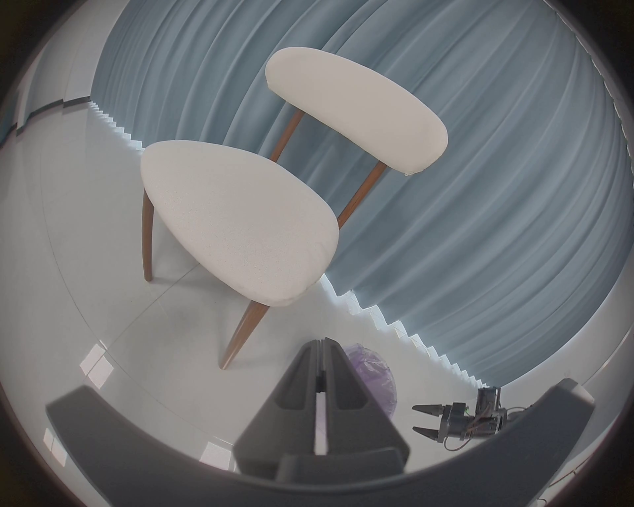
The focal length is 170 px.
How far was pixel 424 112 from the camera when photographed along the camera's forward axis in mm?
244

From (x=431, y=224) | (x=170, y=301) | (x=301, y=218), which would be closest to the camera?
(x=301, y=218)

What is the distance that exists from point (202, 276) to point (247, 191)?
0.46 m

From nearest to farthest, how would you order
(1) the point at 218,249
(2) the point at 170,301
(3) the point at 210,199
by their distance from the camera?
(1) the point at 218,249, (3) the point at 210,199, (2) the point at 170,301

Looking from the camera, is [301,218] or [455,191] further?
[455,191]

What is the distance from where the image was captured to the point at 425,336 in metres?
0.91

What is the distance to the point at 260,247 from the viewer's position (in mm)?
203

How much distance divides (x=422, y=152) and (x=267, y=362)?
2.313ft

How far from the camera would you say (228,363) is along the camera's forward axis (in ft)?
1.18

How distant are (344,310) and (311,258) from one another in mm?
702

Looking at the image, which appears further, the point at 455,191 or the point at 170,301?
the point at 455,191

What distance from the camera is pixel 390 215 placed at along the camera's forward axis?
638 mm

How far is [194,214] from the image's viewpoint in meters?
0.18

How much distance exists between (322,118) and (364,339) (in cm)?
91.4

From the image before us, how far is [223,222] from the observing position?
0.640ft

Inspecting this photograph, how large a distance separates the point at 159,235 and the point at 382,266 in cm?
98.7

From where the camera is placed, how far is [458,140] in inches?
16.63

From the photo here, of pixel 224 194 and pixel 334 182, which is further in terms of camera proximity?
pixel 334 182

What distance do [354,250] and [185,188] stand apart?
2.198 ft

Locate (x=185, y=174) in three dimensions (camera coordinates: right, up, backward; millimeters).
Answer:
(-200, 122, -207)

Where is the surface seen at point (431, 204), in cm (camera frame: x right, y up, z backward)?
(40.3, 17.7, -52.2)

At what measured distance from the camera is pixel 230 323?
1.682 ft

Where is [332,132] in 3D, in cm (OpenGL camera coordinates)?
(5.3, 41.5, -50.8)
